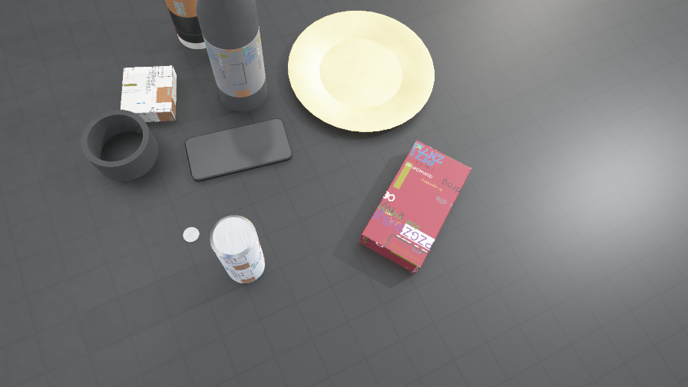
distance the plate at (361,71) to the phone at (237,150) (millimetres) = 248
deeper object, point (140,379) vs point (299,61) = point (299,61)
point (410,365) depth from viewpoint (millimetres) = 649
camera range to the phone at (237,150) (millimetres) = 745
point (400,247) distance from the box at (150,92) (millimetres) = 445
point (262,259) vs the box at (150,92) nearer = point (262,259)
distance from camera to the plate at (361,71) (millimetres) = 823
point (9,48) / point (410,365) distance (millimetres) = 796
